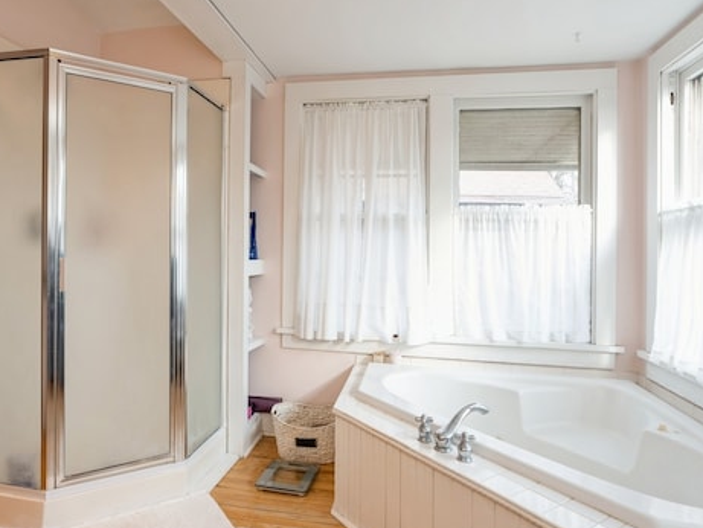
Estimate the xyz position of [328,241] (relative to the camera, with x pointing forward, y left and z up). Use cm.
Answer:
(257, 14, 13)

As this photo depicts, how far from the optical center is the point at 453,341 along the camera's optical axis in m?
2.55

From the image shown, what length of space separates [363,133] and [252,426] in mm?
1845

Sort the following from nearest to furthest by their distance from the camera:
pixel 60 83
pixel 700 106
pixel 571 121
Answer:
pixel 60 83
pixel 700 106
pixel 571 121

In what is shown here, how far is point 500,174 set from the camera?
102 inches

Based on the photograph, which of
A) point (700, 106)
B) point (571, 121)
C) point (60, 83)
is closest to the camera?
point (60, 83)

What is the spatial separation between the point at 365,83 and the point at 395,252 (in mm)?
1022

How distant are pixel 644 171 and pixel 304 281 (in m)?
1.93

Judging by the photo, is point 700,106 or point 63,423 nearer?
point 63,423

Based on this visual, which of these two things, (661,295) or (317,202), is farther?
(317,202)

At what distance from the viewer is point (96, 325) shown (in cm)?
175

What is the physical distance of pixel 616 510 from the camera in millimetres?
1163

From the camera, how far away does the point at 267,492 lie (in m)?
2.05

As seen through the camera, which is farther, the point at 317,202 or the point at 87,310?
the point at 317,202

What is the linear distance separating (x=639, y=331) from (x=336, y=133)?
6.61ft

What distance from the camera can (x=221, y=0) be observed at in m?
1.83

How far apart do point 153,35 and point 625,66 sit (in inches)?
105

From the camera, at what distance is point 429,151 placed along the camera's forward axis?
256cm

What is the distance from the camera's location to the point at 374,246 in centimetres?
255

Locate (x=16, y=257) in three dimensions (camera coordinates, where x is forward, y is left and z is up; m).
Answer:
(1.67, 1.35, 0.03)

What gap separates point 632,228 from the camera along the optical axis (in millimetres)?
2451

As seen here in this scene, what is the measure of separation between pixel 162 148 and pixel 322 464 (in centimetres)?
178

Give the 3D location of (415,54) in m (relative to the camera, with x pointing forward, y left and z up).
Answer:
(2.33, -0.34, 1.12)
